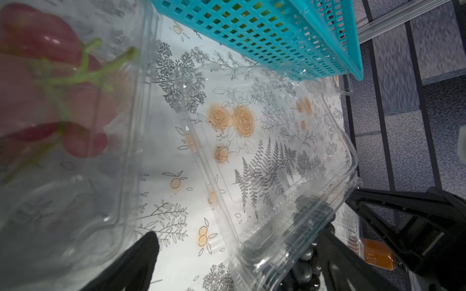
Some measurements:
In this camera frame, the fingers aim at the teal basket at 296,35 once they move up.
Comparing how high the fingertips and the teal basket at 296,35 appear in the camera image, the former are lower.
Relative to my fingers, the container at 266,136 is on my right.
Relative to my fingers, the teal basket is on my right.
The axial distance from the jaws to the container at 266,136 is 16.1 centimeters.
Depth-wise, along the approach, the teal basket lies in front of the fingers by 13.9 centimeters.
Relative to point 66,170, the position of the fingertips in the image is lower.
